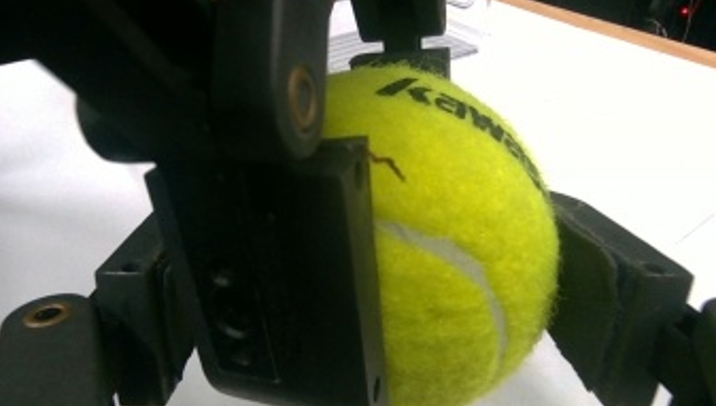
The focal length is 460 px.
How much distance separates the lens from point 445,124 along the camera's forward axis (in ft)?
0.191

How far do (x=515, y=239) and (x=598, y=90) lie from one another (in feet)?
1.055

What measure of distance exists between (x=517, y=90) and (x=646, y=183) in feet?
0.372

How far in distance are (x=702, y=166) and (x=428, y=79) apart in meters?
0.264

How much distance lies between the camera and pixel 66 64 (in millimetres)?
34

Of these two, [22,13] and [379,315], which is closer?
[22,13]

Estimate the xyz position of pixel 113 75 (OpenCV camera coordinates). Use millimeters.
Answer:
(-19, -10, 35)

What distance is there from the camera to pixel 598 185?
0.245 m

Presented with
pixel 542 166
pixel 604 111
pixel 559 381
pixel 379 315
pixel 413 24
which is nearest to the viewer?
pixel 379 315

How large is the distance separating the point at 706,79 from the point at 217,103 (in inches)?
16.39

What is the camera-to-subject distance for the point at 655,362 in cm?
6.8

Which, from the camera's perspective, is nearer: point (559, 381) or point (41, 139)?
point (559, 381)

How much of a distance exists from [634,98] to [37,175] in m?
0.372

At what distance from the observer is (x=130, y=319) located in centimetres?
6.0

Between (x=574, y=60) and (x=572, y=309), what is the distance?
1.147ft

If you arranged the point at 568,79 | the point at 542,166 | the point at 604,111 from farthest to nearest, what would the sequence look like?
the point at 568,79, the point at 604,111, the point at 542,166

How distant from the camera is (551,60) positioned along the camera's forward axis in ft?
1.221

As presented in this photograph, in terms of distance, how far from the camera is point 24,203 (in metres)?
0.217

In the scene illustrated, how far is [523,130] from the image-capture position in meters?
0.286

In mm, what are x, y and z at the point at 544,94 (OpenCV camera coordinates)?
(128, -75, 326)

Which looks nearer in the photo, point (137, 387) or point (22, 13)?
point (22, 13)

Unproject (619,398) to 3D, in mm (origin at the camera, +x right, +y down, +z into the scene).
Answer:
(39, 29, 71)

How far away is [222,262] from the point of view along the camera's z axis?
0.049 metres
